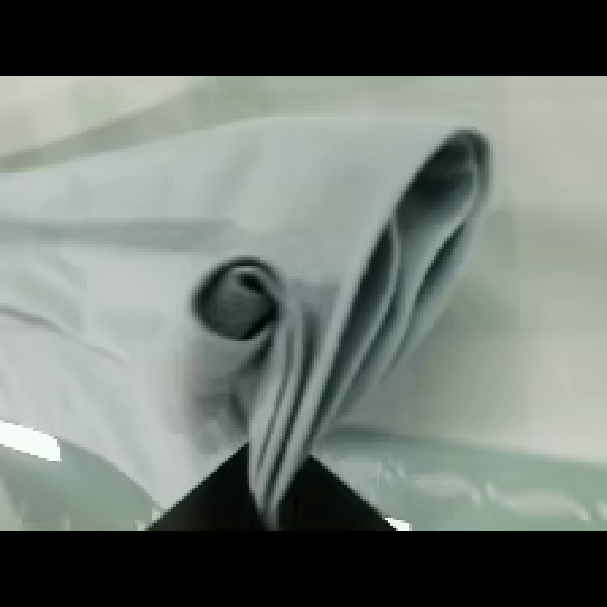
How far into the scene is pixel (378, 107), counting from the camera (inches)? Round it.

8 inches.

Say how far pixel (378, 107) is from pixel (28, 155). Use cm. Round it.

20 centimetres.

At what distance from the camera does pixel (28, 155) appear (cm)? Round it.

32 centimetres.

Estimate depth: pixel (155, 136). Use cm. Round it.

26 centimetres.

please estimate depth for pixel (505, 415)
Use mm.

210 millimetres.

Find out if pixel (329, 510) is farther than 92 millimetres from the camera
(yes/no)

Yes.

